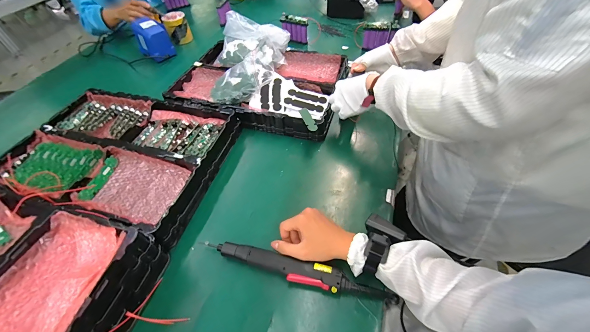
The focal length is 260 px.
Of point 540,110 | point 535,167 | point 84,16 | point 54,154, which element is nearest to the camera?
point 540,110

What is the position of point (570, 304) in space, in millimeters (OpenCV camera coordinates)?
(232, 117, 217)

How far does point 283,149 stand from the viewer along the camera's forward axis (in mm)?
640

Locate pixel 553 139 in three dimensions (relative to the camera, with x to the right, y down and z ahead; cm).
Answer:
(37.2, -3.9, 37.1)

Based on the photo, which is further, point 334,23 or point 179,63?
point 334,23

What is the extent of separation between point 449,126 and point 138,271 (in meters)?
0.539

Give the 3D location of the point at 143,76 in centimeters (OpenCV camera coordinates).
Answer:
(-53.5, -31.5, 91.0)

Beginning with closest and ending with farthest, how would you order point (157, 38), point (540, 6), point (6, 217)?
1. point (540, 6)
2. point (6, 217)
3. point (157, 38)

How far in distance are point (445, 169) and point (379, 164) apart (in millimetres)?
133

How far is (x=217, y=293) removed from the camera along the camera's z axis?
43.7cm

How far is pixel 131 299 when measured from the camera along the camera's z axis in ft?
1.336

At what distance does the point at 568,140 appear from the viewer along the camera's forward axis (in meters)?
0.365

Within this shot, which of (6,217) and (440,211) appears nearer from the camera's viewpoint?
(6,217)

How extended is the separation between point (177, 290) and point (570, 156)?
25.90 inches

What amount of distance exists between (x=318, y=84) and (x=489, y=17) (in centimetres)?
44.9

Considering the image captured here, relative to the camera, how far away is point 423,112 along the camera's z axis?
413mm

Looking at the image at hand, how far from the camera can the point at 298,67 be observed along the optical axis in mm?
832

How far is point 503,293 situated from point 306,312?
0.863 ft

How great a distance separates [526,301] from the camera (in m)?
0.267

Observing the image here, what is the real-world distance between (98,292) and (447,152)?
2.097ft

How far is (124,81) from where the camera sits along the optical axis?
0.908m

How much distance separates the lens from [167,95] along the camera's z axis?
2.332 feet

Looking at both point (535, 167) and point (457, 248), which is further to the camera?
point (457, 248)
